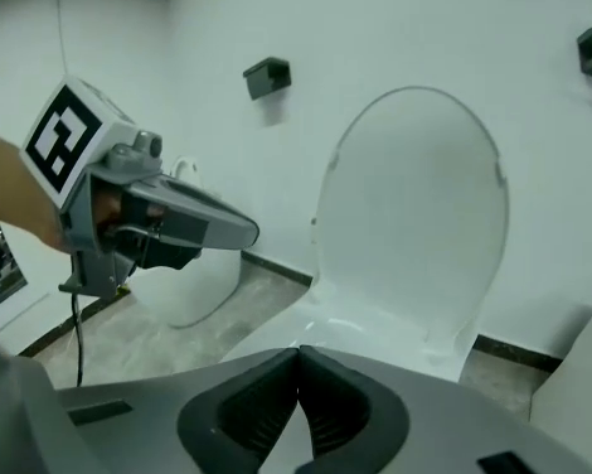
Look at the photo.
distance from camera to pixel (209, 317): 38 in
pixel (435, 343) z distance from camera: 11 in
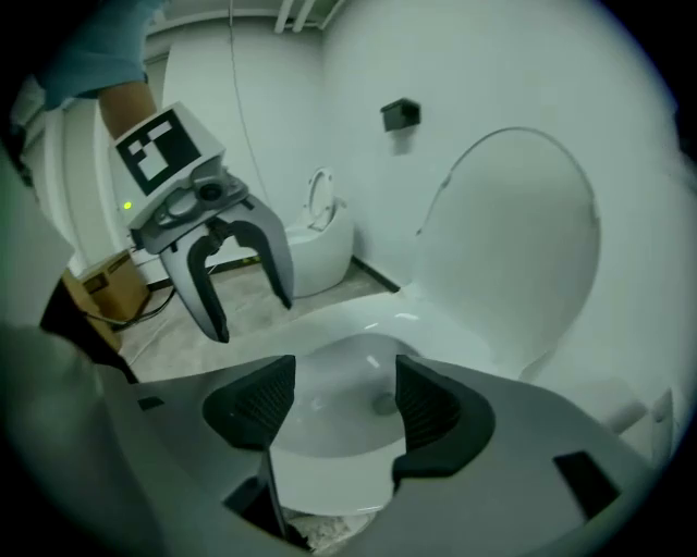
distance from camera to pixel (230, 330): 33 in
pixel (431, 158) z distance from camera: 24 in
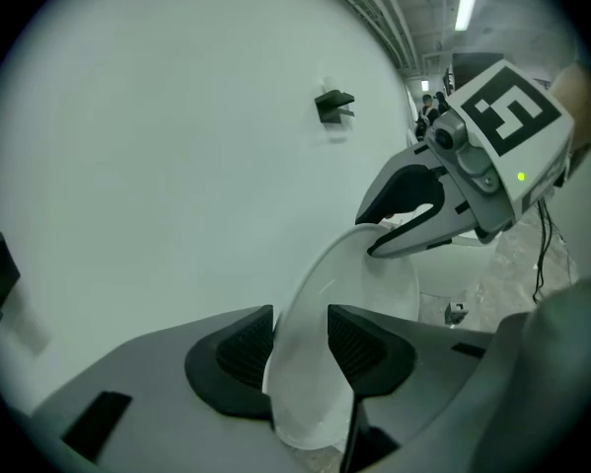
distance from camera to pixel (273, 125): 15 in
pixel (324, 105) z distance from camera: 18 in
